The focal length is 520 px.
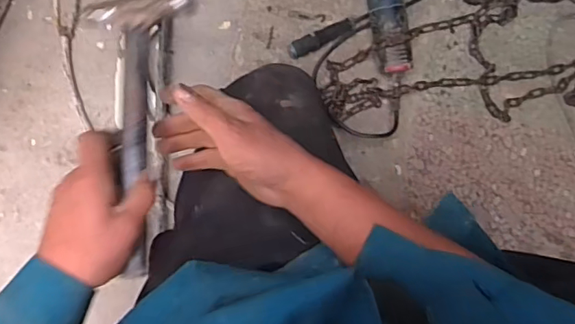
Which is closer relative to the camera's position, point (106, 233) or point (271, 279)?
point (106, 233)

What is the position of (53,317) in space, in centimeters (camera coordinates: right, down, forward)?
(-18.5, 12.2, 40.4)

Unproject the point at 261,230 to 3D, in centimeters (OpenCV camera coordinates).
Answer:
(-3.1, 7.5, 58.3)

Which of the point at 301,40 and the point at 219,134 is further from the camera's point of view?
the point at 301,40

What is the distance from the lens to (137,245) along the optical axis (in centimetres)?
46.3

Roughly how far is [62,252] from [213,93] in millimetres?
202

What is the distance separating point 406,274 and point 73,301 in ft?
0.893

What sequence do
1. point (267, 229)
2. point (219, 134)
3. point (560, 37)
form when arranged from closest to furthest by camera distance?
point (219, 134) < point (267, 229) < point (560, 37)

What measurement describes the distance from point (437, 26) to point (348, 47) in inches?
5.96

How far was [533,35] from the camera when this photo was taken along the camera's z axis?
0.907m

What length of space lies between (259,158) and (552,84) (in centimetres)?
68.0

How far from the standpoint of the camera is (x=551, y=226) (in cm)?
96.1

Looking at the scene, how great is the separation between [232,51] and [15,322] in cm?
55.3

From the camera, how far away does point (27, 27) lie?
2.703 ft

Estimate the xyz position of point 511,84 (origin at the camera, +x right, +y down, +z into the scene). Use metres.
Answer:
(0.381, -0.135, 0.913)

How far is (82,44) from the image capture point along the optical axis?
2.718ft

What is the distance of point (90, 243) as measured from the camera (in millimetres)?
416

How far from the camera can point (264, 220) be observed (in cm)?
58.9

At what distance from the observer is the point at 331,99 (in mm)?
855

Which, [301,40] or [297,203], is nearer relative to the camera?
[297,203]

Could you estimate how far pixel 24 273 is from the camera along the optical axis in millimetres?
409

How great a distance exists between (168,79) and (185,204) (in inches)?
11.33

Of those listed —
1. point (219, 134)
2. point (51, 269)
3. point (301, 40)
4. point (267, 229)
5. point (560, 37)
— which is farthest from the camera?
point (560, 37)
